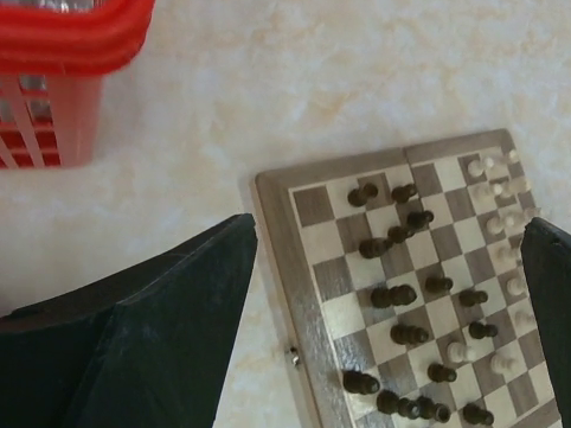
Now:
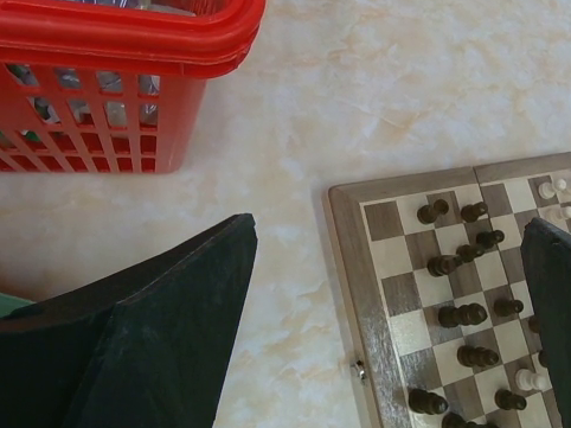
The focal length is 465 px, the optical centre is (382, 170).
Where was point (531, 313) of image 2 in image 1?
[461, 288]
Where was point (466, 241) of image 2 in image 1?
[397, 222]
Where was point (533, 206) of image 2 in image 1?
[462, 185]
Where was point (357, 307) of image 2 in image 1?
[288, 295]
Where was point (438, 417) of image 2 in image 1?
[372, 396]
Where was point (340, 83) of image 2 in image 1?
[265, 64]
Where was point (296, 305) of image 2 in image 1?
hidden
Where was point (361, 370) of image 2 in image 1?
[295, 356]
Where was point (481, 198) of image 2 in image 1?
[412, 179]
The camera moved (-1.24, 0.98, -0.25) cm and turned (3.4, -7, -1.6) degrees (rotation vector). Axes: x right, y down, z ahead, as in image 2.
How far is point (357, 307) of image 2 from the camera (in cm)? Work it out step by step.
Match in image 1: (288, 295)
Lens distortion: small
Corrected for the turn = (288, 295) rotated by (-3.4, 7, 1.6) degrees = (341, 321)
Shift in x = 341 − 357 = -16 px
Pixels from centre = 341 − 382 = -41 px
Depth = (focal length × move right − pixels from centre × move ahead) ÷ shift = (465 × (-1.24) − (-41) × (-0.25)) ÷ (-16) = (-576.6 − 10.25) ÷ (-16) = -586.85 ÷ (-16) = 36.7 cm
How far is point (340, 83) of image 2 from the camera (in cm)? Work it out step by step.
Match in image 1: (265, 64)
Lens distortion: small
Corrected for the turn = (265, 64) rotated by (-3.4, 7, 1.6) degrees = (327, 92)
Shift in x = 327 − 340 = -13 px
Pixels from centre = 327 − 382 = -55 px
Depth = (focal length × move right − pixels from centre × move ahead) ÷ shift = (465 × (-1.24) − (-55) × (-0.25)) ÷ (-13) = (-576.6 − 13.75) ÷ (-13) = -590.35 ÷ (-13) = 45.4 cm
